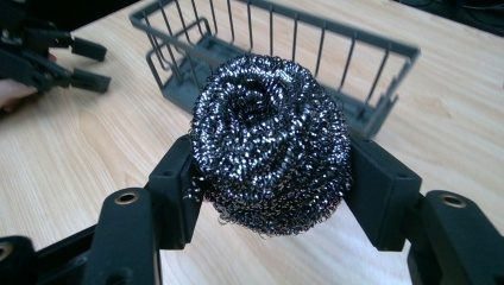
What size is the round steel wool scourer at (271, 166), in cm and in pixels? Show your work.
True size ≈ 5.9 cm
Endpoints: (268, 56), (273, 234)
Size in pixels = √((273 - 268)² + (234 - 56)²) = 178 px
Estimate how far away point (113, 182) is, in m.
0.255
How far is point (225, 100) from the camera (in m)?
0.084
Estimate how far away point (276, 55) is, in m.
0.349
